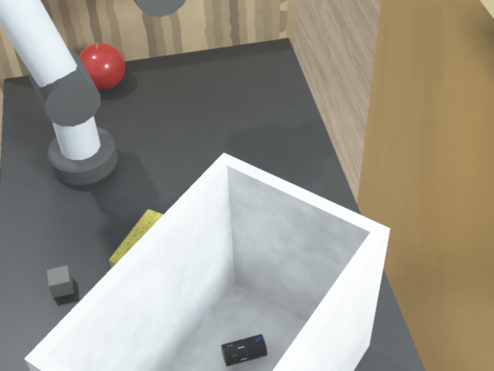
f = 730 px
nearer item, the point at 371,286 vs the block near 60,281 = point at 371,286
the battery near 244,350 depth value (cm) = 84.8
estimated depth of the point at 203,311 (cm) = 89.0
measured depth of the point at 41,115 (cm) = 118.3
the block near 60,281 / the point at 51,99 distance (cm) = 23.6
